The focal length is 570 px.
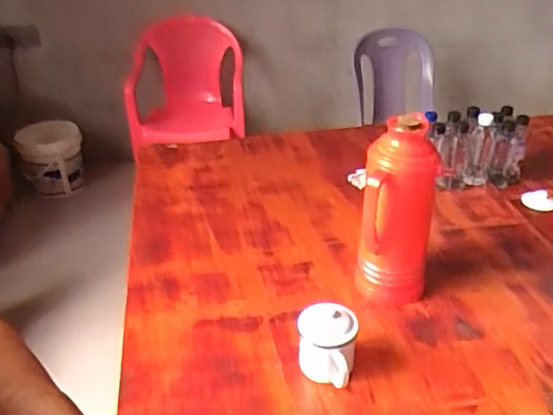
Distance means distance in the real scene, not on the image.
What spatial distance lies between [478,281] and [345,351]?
407 millimetres

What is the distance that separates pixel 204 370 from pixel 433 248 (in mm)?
584

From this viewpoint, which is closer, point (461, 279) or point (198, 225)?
point (461, 279)

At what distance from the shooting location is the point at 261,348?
1007mm

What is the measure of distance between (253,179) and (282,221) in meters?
0.195

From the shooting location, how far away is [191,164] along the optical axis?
1.667 meters

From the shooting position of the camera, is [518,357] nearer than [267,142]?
Yes

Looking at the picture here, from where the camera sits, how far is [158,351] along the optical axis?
1039mm

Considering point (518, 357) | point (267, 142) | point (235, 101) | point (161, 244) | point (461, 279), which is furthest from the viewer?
point (235, 101)

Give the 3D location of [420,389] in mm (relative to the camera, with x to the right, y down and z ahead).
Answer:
(237, 298, 932)

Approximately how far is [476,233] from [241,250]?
543mm

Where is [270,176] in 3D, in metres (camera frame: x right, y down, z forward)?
(-0.017, -0.082, 1.513)

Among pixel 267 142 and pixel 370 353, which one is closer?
pixel 370 353

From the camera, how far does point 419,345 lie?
1.011 meters

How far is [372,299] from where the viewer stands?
1107 millimetres

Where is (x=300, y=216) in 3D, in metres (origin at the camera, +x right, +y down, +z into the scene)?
(0.060, 0.021, 1.417)

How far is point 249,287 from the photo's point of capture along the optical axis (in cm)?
114.4

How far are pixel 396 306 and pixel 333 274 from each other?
0.523 ft

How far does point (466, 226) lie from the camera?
133.4cm

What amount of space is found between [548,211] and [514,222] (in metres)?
0.132

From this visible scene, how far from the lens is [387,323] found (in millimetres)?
1046

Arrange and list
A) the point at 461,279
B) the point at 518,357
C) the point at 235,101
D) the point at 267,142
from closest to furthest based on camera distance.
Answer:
the point at 518,357 < the point at 461,279 < the point at 267,142 < the point at 235,101

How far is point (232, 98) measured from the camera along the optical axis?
2.518 metres
